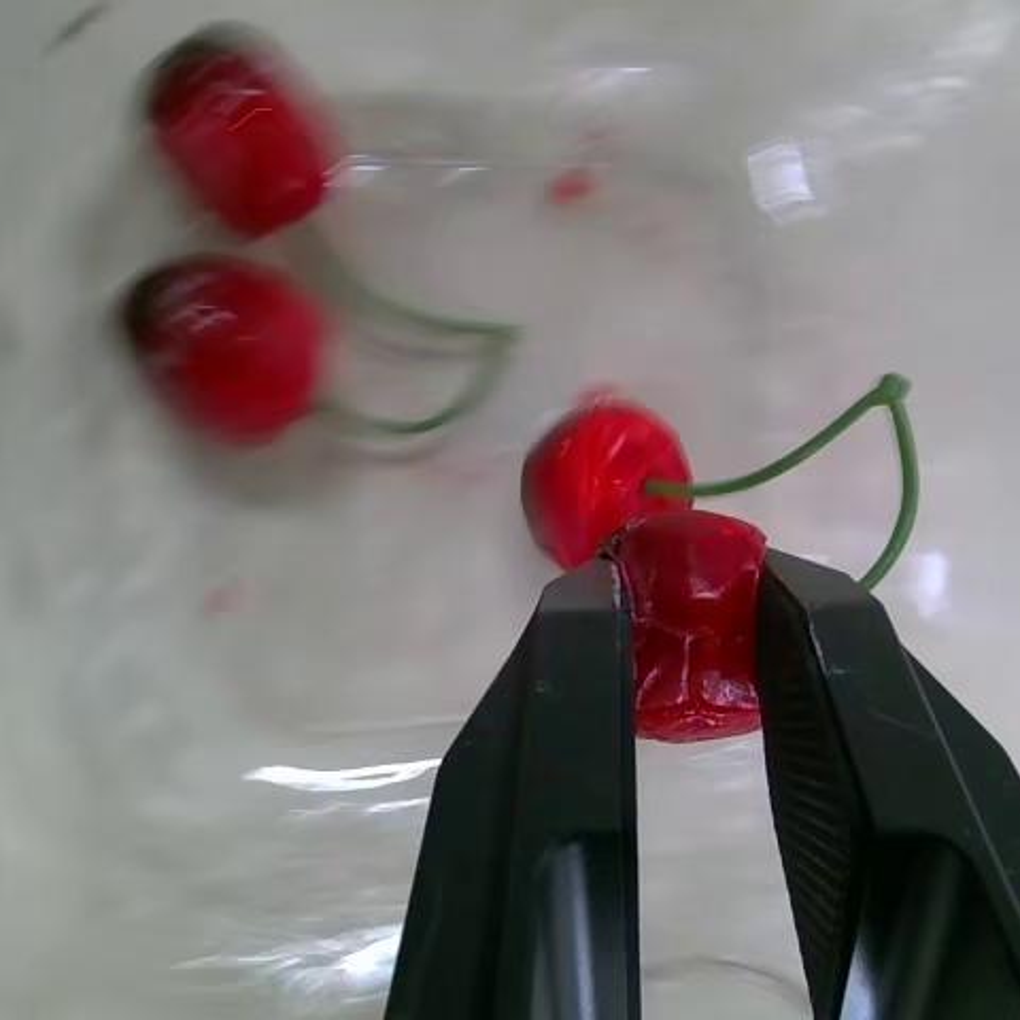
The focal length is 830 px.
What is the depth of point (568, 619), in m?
0.080
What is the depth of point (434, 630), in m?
0.155
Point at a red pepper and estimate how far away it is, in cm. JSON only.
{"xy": [689, 564], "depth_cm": 9.3}
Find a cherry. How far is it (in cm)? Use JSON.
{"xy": [226, 334], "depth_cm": 12.3}
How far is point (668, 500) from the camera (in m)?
0.121
